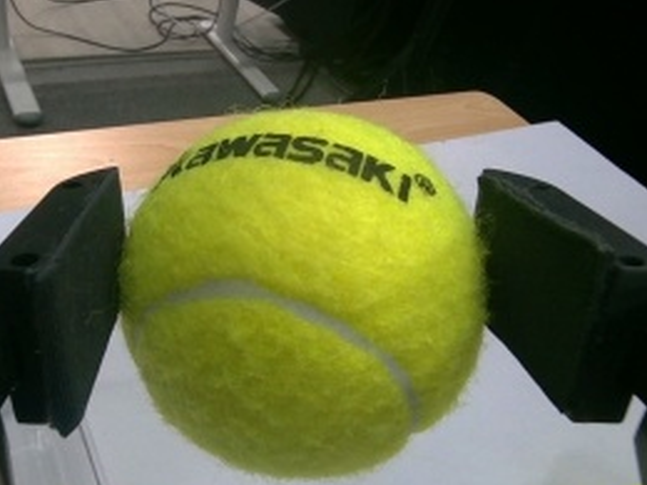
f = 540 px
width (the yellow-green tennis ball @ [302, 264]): 2 inches
